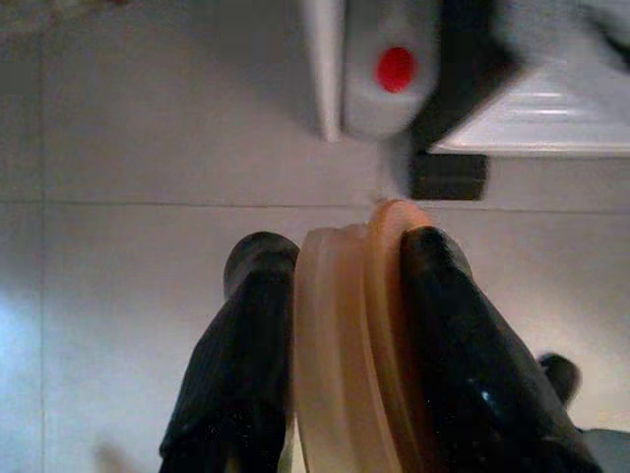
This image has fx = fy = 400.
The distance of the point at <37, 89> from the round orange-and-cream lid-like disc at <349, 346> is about 0.761 metres.
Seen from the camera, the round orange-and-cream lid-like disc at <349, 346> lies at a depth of 0.070 metres.
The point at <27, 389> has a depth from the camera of 0.646 metres.
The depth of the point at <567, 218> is 0.615 metres.
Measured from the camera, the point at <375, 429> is 0.062 metres away.
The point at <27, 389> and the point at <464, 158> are 0.775 metres apart.
